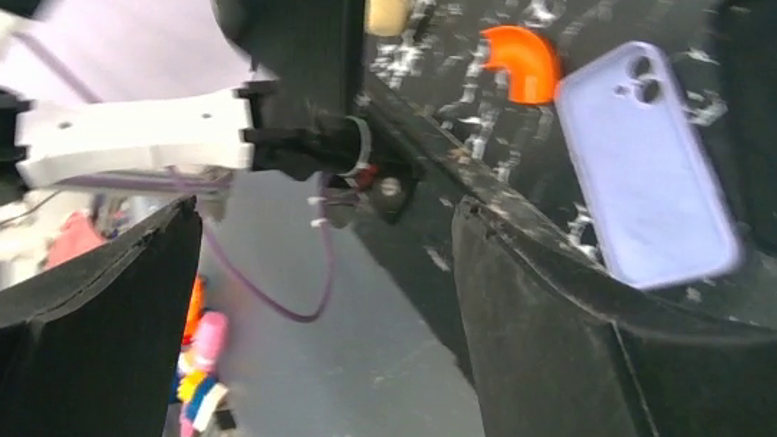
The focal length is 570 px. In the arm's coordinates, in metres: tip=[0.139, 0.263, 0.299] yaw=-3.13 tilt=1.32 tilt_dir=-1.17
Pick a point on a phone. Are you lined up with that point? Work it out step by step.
Phone: at (648, 180)
Going straight down, the gripper lands at: (757, 246)
Gap right in the image ≈ -0.051 m
Gap up in the image ≈ 0.045 m
Image right, in the arm's axes = (cos(yaw), sin(yaw)) = (cos(-3.13), sin(-3.13)) = (-1.000, -0.012)
Image up, in the arm's axes = (-sin(yaw), cos(yaw)) = (0.012, -1.000)
Move = gap right * image right + gap up * image up = -0.051 * (-1.000, -0.012) + 0.045 * (0.012, -1.000) = (0.052, -0.044) m
New position = tip + move = (0.139, 0.263) + (0.052, -0.044) = (0.191, 0.219) m
Distance to move = sqrt(0.052^2 + (-0.044)^2) = 0.068 m
Lined up (within 0.02 m)? 0.068 >= 0.02, so no
